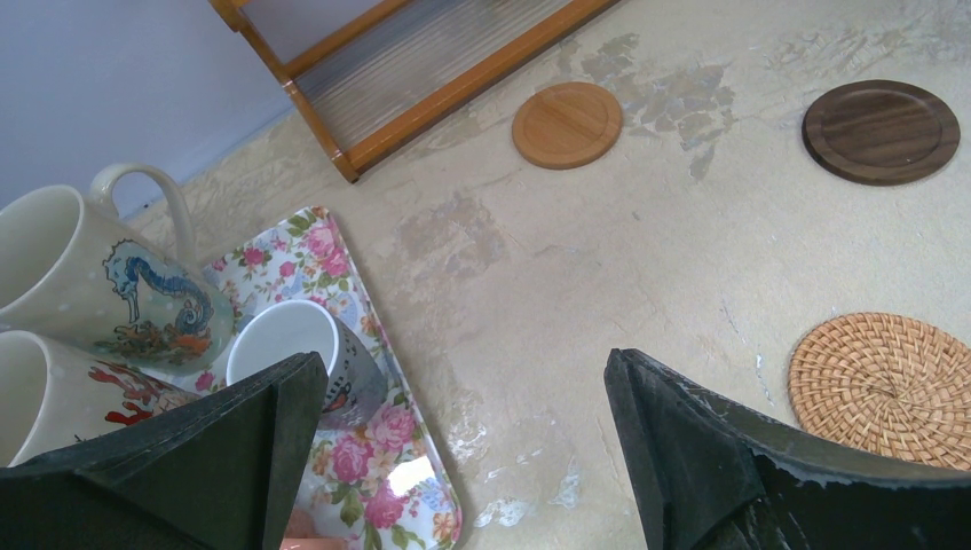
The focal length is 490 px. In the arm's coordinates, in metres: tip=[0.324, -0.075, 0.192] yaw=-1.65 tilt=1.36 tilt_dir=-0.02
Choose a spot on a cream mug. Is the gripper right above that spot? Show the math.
Cream mug: at (95, 291)
Going straight down, the gripper lands at: (555, 463)
Error right in the image ≈ -0.250 m
Error up in the image ≈ 0.086 m
Image right, in the arm's axes = (cos(yaw), sin(yaw)) = (cos(-1.65), sin(-1.65)) = (-0.079, -0.997)
Image up, in the arm's axes = (-sin(yaw), cos(yaw)) = (0.997, -0.079)
Move = error right · image right + error up · image up = -0.250 · (-0.079, -0.997) + 0.086 · (0.997, -0.079) = (0.105, 0.242) m
Goal = tip + move = (0.324, -0.075) + (0.105, 0.242) = (0.429, 0.167) m
Distance to move = √(0.105² + 0.242²) = 0.264 m
Lined up (within 0.02 m)? 0.264 ≥ 0.02, so no
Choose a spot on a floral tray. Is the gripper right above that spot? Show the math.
Floral tray: at (376, 497)
Going straight down, the gripper lands at: (555, 463)
Error right in the image ≈ -0.114 m
Error up in the image ≈ -0.017 m
Image right, in the arm's axes = (cos(yaw), sin(yaw)) = (cos(-1.65), sin(-1.65)) = (-0.079, -0.997)
Image up, in the arm's axes = (-sin(yaw), cos(yaw)) = (0.997, -0.079)
Move = error right · image right + error up · image up = -0.114 · (-0.079, -0.997) + (-0.017) · (0.997, -0.079) = (-0.008, 0.115) m
Goal = tip + move = (0.324, -0.075) + (-0.008, 0.115) = (0.316, 0.040) m
Distance to move = √((-0.008)² + 0.115²) = 0.115 m
Lined up (within 0.02 m)? 0.115 ≥ 0.02, so no
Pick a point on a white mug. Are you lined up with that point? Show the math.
White mug: at (294, 327)
Going straight down, the gripper lands at: (555, 463)
Error right in the image ≈ -0.138 m
Error up in the image ≈ 0.068 m
Image right, in the arm's axes = (cos(yaw), sin(yaw)) = (cos(-1.65), sin(-1.65)) = (-0.079, -0.997)
Image up, in the arm's axes = (-sin(yaw), cos(yaw)) = (0.997, -0.079)
Move = error right · image right + error up · image up = -0.138 · (-0.079, -0.997) + 0.068 · (0.997, -0.079) = (0.079, 0.132) m
Goal = tip + move = (0.324, -0.075) + (0.079, 0.132) = (0.403, 0.057) m
Distance to move = √(0.079² + 0.132²) = 0.154 m
Lined up (within 0.02 m)? 0.154 ≥ 0.02, so no
